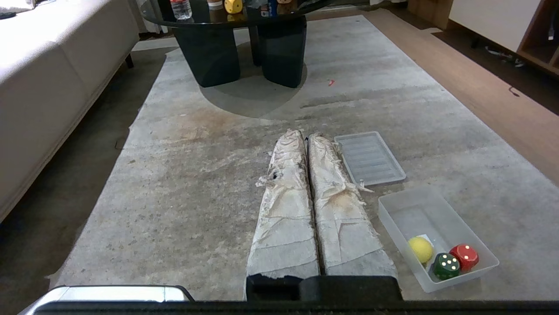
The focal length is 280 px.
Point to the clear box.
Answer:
[411, 206]

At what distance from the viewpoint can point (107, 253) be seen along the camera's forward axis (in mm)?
846

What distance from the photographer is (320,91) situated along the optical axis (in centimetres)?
145.0

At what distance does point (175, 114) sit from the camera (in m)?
1.393

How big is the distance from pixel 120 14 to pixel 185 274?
1.541 metres

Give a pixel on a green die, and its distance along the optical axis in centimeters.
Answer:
(446, 266), 68.3 centimeters

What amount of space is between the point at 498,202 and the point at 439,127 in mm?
396

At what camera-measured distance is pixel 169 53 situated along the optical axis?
2001 millimetres

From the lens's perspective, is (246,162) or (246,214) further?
(246,162)

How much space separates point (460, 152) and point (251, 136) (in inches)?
32.16

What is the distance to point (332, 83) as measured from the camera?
1495 mm

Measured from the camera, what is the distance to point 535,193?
0.879m

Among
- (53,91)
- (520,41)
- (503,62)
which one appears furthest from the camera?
(503,62)

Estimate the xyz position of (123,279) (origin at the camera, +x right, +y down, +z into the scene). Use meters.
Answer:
(-0.435, 0.334, 0.775)

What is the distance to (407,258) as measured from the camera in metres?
0.738

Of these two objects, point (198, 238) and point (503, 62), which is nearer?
point (198, 238)

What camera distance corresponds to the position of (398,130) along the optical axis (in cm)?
116.3

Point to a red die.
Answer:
(464, 257)

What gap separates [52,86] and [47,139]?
0.659 feet

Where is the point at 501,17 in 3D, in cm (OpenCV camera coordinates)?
(114.3, -72.9, 143.1)
